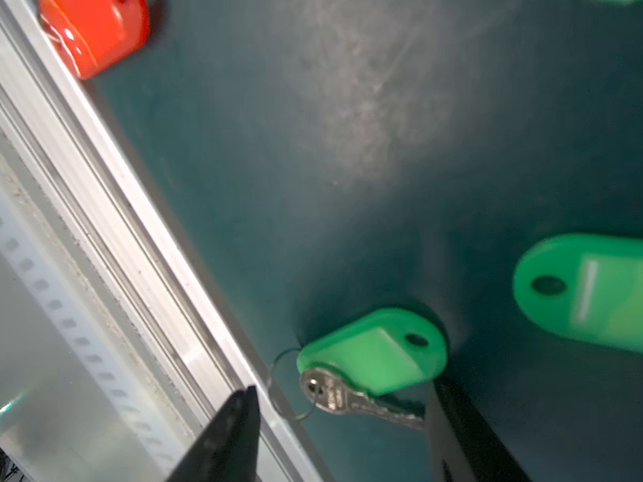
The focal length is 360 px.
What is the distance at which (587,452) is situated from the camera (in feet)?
0.279

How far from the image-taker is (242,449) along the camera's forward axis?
9.1 cm

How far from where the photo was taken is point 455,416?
0.084 meters

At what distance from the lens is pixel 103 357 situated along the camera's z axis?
0.591 ft

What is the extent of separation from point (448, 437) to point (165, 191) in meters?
0.098

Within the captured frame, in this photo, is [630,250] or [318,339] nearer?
[630,250]

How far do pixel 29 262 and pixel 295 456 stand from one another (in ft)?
0.472

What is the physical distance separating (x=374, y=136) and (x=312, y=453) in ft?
0.384

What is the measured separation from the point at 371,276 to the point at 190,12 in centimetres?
7.0

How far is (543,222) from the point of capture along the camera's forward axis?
66 mm

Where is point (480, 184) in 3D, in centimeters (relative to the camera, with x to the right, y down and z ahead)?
(3.1, -1.0, 6.7)

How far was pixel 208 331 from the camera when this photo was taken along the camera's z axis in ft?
0.433

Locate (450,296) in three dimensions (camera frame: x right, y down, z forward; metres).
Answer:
(0.029, 0.012, 0.082)

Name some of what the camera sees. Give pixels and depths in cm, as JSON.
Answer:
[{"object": "red tag", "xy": [92, 7], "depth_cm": 8.4}, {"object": "small green-tagged key", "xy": [375, 350], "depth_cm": 9.6}]

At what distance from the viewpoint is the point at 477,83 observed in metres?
0.060

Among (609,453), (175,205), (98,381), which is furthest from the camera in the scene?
(98,381)

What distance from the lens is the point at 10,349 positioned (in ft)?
0.805

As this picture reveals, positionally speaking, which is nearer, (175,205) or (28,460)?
(175,205)
